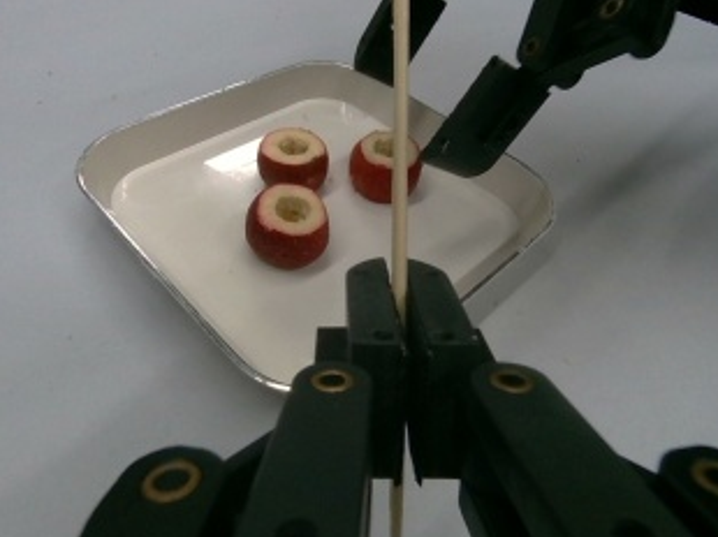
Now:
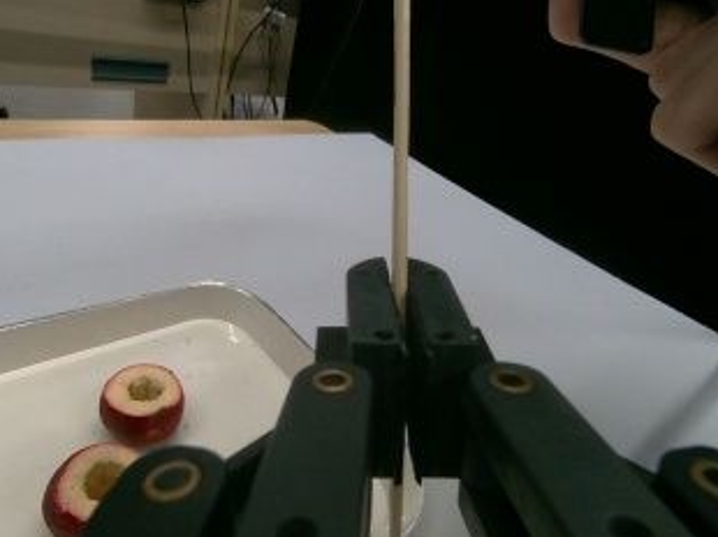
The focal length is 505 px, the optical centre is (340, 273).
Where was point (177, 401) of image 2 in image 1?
[323, 153]
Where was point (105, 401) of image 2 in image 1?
[264, 157]
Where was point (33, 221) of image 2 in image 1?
[124, 37]
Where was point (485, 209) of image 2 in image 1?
out of view
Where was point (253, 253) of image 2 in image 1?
[336, 40]
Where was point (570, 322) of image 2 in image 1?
[664, 68]
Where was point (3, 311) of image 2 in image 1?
[137, 113]
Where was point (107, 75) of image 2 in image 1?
out of view
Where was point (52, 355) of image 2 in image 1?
[196, 139]
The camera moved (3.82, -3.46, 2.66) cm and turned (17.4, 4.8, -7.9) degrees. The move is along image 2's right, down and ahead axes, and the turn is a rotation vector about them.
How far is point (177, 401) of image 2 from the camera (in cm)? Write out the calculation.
Match in image 1: (323, 153)
Lens distortion: small
With the camera's turn undone = (323, 153) rotated by (-17.4, -4.8, 7.9) degrees = (287, 304)
Shift in x = 287 - 177 = 110 px
Pixels from centre = 287 - 340 = -53 px
Depth = (focal length * move right - pixels from centre * move ahead) / shift = (505 * 3.82 - (-53) * 2.66) / 110 = (1929.1 - (-140.98)) / 110 = 2070.08 / 110 = 18.8 cm
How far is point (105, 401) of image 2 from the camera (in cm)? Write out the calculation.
Match in image 1: (264, 157)
Lens distortion: small
With the camera's turn undone = (264, 157) rotated by (-17.4, -4.8, 7.9) degrees = (229, 299)
Shift in x = 229 - 105 = 124 px
Pixels from centre = 229 - 340 = -111 px
Depth = (focal length * move right - pixels from centre * move ahead) / shift = (505 * 3.82 - (-111) * 2.66) / 124 = (1929.1 - (-295.26)) / 124 = 2224.36 / 124 = 17.9 cm
